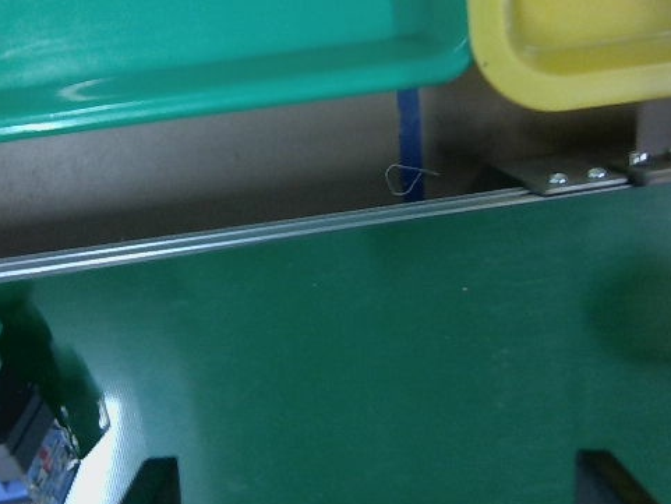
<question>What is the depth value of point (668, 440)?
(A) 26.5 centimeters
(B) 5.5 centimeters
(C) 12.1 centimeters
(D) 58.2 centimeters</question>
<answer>(A) 26.5 centimeters</answer>
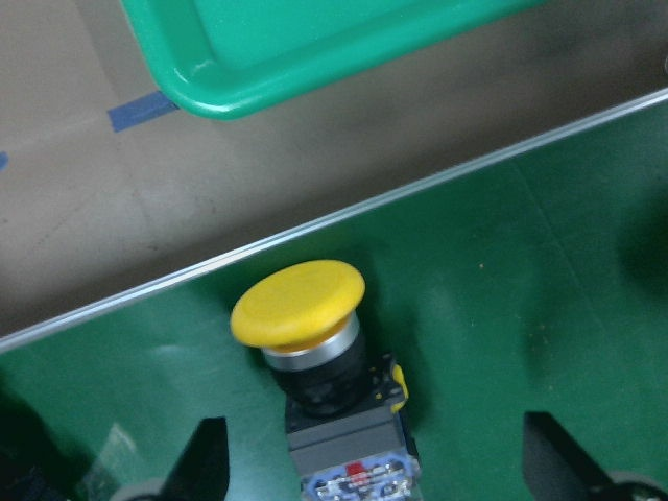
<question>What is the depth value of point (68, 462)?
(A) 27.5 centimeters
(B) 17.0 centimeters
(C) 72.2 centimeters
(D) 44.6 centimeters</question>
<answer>(B) 17.0 centimeters</answer>
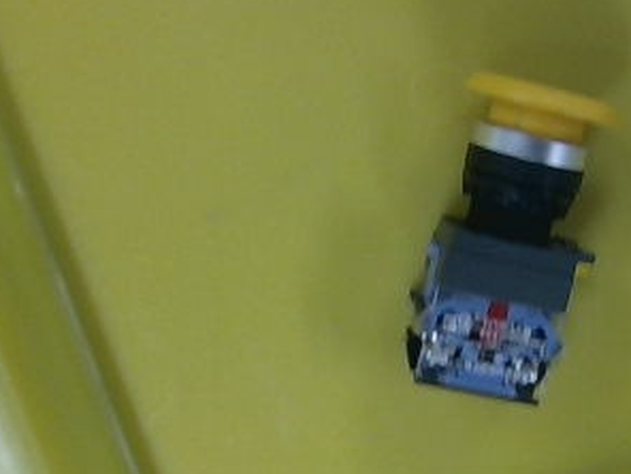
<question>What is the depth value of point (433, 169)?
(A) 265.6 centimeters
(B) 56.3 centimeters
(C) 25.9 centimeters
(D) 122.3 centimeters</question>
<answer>(C) 25.9 centimeters</answer>
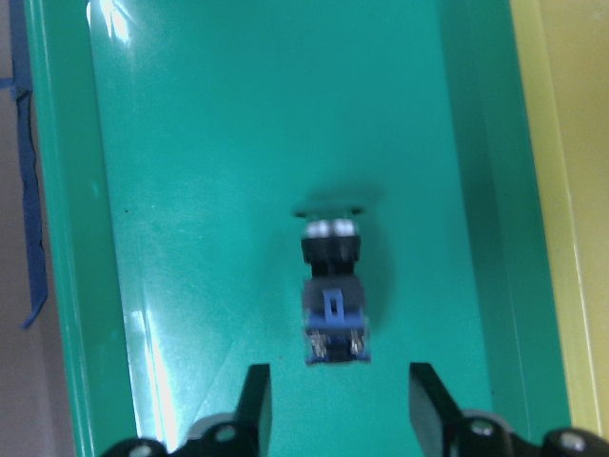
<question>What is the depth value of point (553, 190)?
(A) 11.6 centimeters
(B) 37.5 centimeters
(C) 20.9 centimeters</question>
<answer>(C) 20.9 centimeters</answer>
